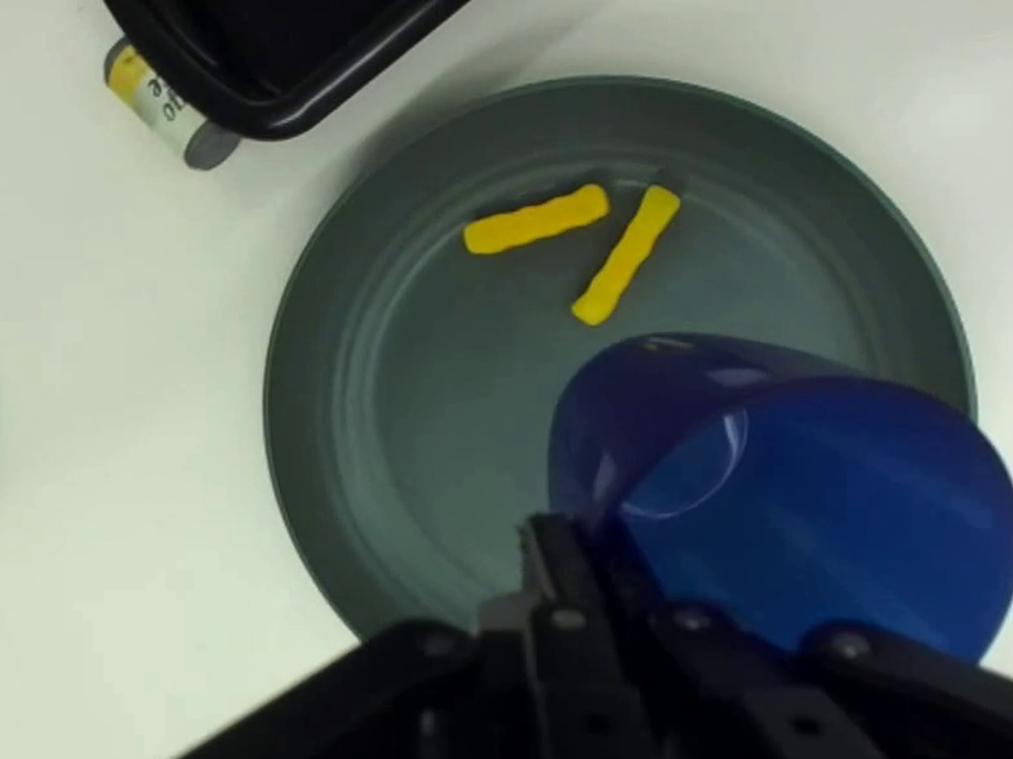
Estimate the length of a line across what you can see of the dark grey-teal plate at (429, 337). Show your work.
Real size ~ 23.2 cm
Edges: (269, 453), (879, 192)
Size in pixels = sqrt((879 - 269)**2 + (453 - 192)**2) = 663 px
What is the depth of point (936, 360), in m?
0.307
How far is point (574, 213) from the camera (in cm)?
33.9
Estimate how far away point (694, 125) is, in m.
0.313
